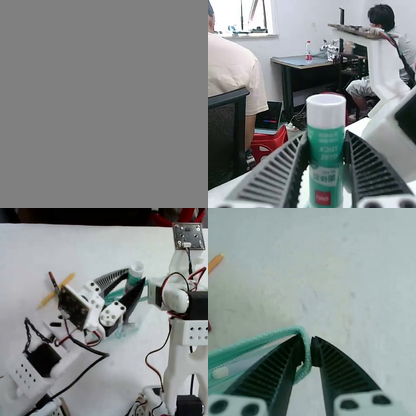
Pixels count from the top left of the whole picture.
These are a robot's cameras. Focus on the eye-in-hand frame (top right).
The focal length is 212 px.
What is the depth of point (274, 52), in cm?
229.4
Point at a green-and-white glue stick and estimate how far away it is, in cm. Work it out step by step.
Location: (326, 152)
Endpoints: (309, 150), (342, 150)
Size in pixels = 342 - 309 = 33 px
Physical size ~ 1.7 cm
Depth = focal length * physical size / size in pixels = 212 * 1.7 / 33 = 10.9 cm
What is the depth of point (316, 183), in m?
0.116
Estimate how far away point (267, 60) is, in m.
2.271
